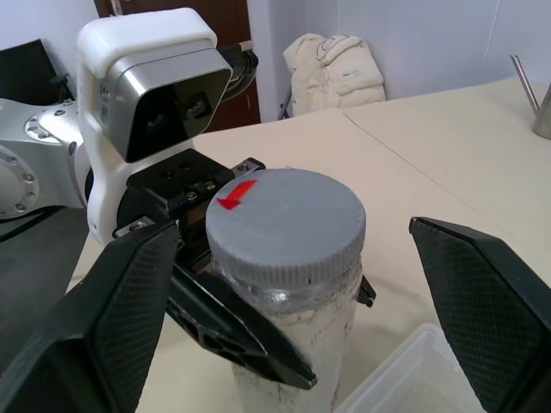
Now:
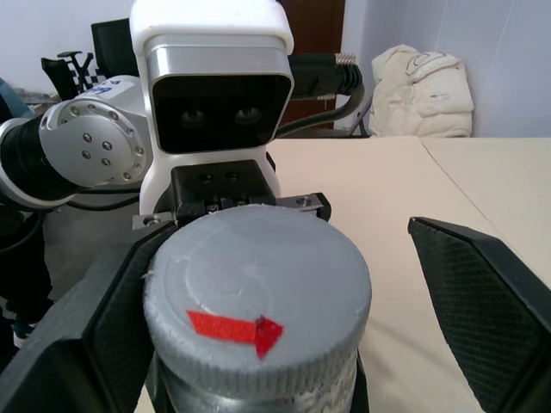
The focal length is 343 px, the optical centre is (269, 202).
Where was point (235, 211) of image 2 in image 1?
moved
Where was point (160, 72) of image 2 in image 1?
moved
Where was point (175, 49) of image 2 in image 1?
moved
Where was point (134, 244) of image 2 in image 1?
on the gripper
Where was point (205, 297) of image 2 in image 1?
moved
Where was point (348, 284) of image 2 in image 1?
moved
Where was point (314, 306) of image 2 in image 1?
moved
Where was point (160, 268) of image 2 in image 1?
moved
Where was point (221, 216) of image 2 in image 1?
moved
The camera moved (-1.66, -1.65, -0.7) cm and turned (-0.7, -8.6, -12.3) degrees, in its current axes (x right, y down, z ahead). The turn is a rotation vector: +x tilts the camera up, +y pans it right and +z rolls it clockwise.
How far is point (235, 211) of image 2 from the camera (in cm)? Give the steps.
Match in image 1: it moved, so can't triangulate
Estimated depth ≈ 8.7 cm
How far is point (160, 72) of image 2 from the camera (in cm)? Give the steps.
Match in image 1: it moved, so can't triangulate
Estimated depth ≈ 8.7 cm
